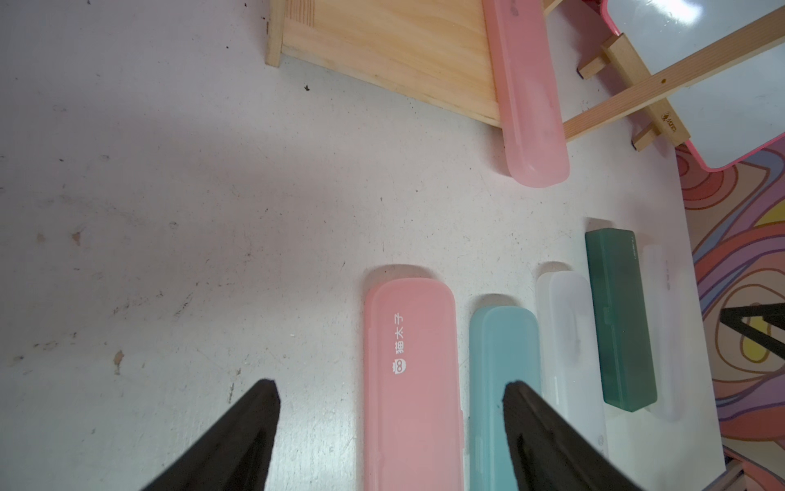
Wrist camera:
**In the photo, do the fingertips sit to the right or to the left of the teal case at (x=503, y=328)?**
left

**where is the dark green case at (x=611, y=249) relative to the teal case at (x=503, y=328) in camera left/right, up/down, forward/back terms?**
17.0 centimeters right; 6.3 centimeters up; 9.2 centimeters forward

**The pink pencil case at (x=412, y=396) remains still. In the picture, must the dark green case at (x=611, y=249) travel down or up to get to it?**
down

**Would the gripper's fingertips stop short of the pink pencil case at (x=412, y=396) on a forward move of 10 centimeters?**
no

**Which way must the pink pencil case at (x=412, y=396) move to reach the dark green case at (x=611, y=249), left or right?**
right

